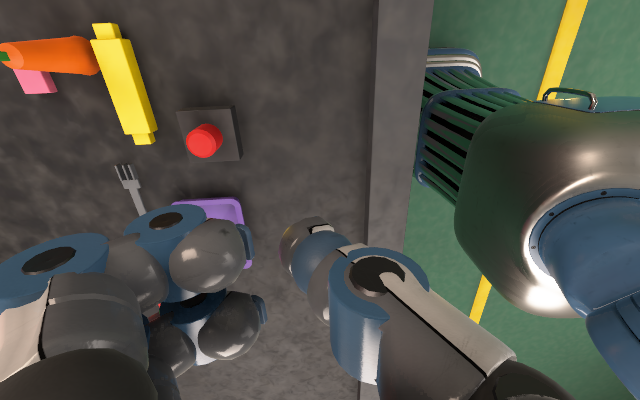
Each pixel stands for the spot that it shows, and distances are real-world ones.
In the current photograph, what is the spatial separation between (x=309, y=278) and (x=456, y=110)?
0.818 m

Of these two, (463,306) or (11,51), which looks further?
(463,306)

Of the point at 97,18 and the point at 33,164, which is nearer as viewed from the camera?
the point at 97,18

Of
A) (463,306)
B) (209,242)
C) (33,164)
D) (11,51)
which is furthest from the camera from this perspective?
(463,306)

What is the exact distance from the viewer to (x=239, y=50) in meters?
0.442

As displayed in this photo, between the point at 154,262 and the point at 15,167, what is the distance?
2.261ft

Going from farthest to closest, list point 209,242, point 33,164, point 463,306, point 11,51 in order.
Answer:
point 463,306, point 33,164, point 11,51, point 209,242

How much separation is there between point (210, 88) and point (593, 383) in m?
3.977

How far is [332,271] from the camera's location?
76 millimetres

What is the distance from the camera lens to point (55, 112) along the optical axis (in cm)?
47.1

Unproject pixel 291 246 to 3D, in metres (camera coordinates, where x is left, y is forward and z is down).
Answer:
(0.010, 0.096, 0.016)

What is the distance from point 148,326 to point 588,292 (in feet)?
1.352

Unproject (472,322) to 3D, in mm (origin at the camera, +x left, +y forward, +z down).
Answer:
(-34, 61, 27)

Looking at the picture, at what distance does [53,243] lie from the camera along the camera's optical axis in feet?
0.229

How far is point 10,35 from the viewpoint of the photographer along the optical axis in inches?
16.44

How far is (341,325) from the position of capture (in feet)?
0.229

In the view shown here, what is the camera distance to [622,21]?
1.201 meters

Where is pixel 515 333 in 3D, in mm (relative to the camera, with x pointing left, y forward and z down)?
(-1550, 2180, 1059)

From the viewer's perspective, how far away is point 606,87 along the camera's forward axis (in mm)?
1328

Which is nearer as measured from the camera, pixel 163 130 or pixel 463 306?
pixel 163 130

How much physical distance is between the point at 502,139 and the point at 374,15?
293mm

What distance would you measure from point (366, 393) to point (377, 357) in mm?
975

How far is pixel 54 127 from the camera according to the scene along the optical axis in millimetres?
482
